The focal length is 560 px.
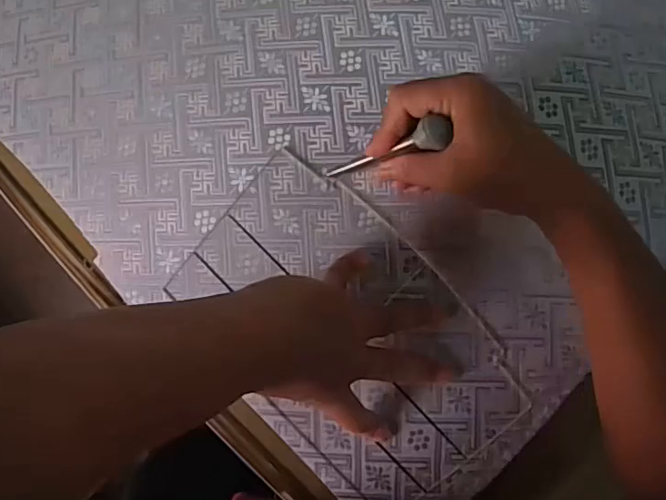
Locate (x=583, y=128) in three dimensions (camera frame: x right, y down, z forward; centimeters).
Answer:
(20.2, -9.5, 40.6)

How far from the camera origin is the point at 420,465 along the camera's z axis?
0.397m

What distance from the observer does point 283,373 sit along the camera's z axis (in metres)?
0.302

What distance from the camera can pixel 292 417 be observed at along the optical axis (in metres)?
0.402

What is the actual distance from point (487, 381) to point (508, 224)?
11.6 cm

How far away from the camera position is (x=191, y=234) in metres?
0.417

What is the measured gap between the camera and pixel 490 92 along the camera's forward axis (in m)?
0.315

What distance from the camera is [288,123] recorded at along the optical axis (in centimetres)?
41.9

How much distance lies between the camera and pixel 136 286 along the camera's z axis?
1.364 ft

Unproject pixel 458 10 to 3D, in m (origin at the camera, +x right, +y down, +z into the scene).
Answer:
(0.108, -0.191, 0.416)

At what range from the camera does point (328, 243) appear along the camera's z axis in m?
0.411

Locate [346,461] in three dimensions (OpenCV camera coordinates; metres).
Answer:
(0.014, 0.159, 0.402)

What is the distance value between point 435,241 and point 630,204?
0.547ft

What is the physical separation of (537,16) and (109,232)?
15.53 inches

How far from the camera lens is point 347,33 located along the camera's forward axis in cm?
42.0
